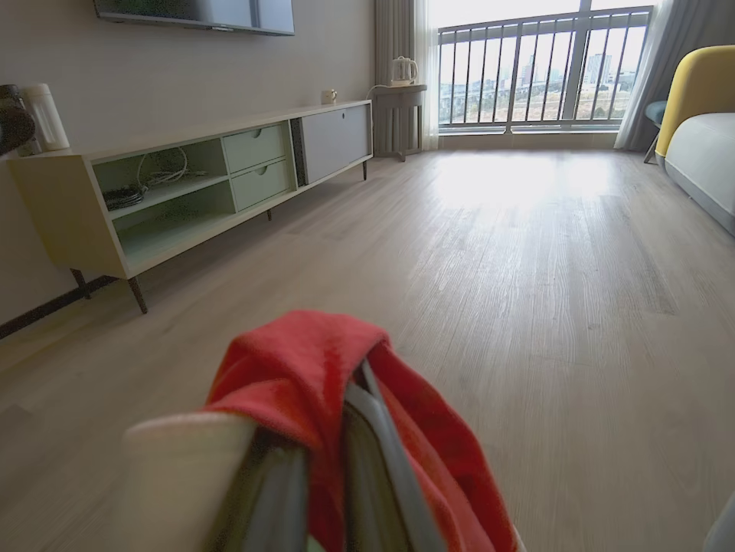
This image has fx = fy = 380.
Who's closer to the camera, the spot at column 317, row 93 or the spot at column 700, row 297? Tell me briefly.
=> I'd say the spot at column 700, row 297.
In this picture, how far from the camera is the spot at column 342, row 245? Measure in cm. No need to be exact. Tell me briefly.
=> Approximately 164 centimetres.
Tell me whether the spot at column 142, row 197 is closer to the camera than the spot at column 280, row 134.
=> yep
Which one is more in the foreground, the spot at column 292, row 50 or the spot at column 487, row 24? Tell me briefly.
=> The spot at column 292, row 50 is nearer.
